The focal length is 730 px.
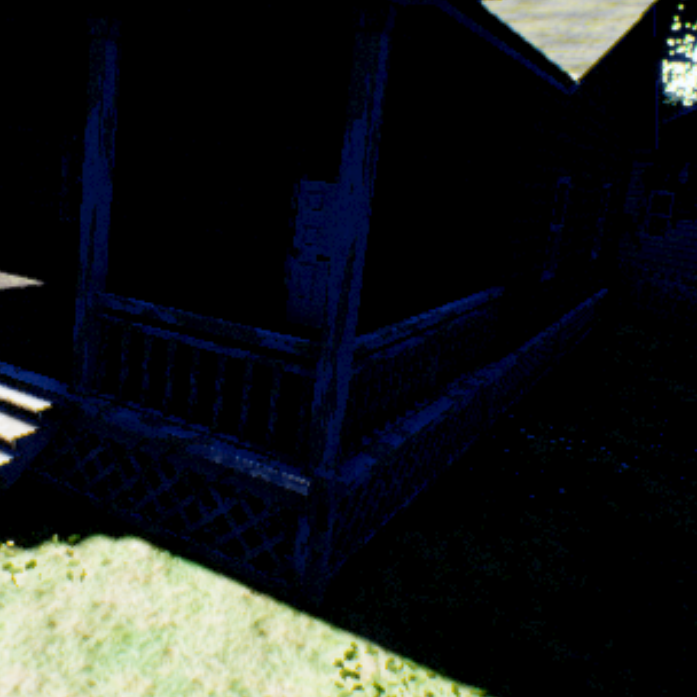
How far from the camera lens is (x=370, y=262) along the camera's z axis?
10605mm

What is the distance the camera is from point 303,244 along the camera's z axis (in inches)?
435

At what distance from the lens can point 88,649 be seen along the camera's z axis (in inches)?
195

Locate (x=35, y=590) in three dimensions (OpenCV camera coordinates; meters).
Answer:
(-2.43, 1.85, 5.44)

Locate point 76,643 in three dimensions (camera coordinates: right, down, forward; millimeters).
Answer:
(-1910, 2031, 4995)

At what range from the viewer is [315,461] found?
5.68 m

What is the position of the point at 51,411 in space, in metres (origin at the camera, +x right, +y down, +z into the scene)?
(-2.87, 0.60, 6.68)

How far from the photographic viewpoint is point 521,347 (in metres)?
11.4

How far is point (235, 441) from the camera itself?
19.8 ft

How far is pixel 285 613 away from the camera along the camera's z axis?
584 cm

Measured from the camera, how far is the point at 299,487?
18.5ft

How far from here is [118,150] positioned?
12087mm
